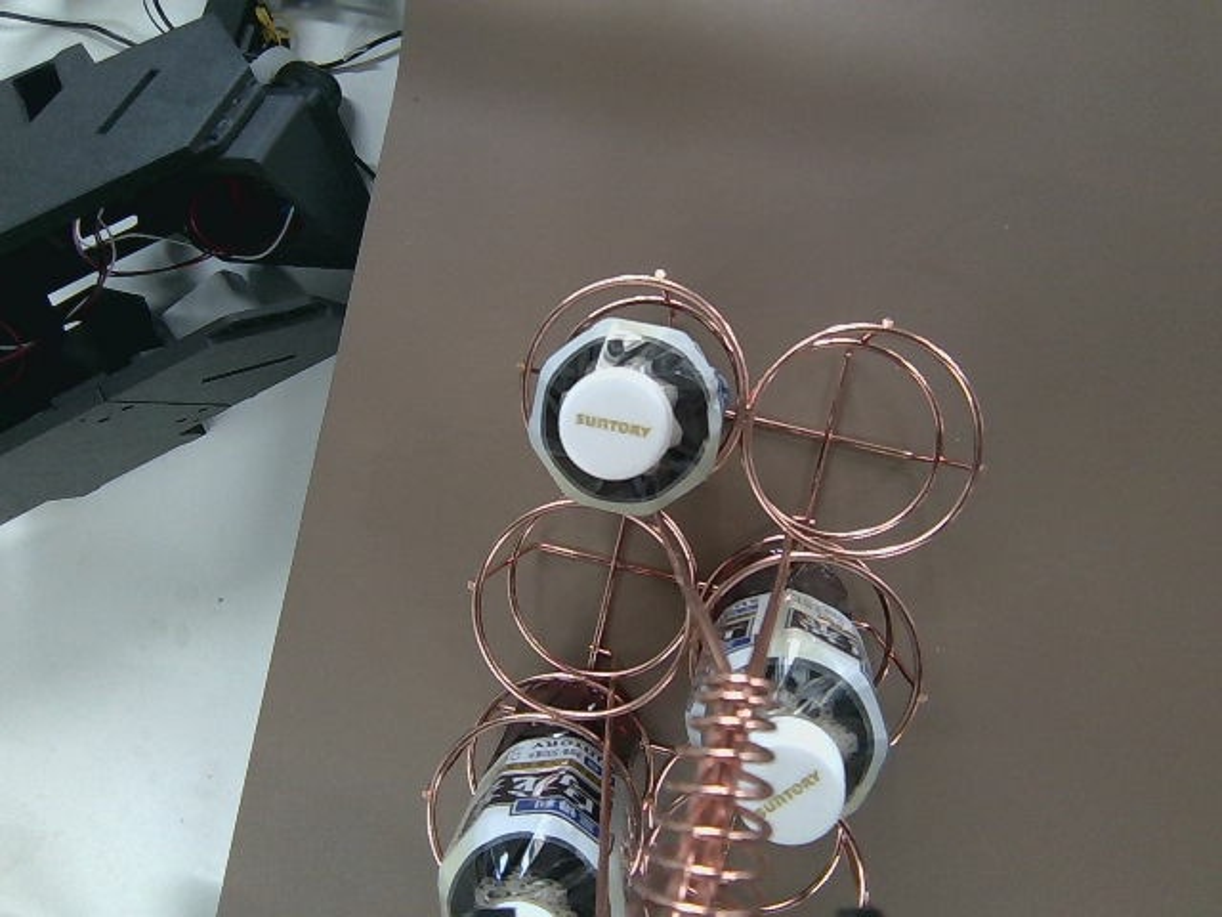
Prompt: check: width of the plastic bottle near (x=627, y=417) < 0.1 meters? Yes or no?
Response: Yes

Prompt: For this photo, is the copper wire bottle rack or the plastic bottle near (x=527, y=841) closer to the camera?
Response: copper wire bottle rack

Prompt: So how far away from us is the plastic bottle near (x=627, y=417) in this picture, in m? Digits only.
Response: 0.244

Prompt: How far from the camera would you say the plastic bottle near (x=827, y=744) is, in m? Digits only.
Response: 0.263

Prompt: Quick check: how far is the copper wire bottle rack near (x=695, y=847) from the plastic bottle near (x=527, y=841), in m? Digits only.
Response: 0.073

